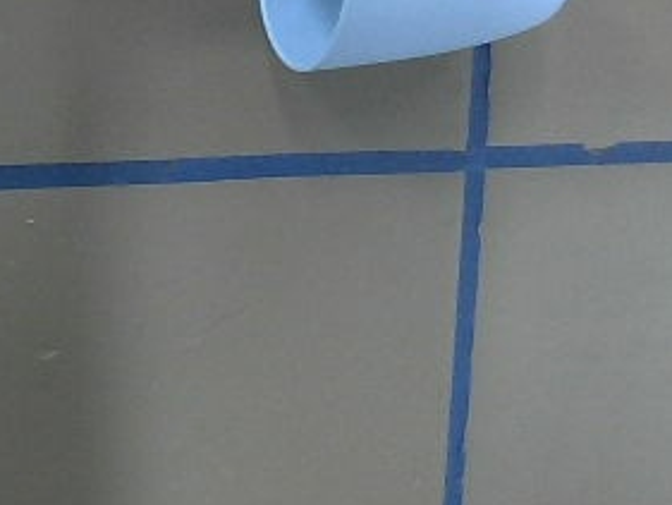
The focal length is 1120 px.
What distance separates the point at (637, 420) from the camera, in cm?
56.9 cm

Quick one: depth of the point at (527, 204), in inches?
20.6 in

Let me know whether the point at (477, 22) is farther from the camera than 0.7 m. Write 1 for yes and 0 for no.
0

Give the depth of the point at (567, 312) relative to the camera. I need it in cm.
54.2 cm

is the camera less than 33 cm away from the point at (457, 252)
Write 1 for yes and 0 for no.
0

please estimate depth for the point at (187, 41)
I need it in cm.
45.1 cm

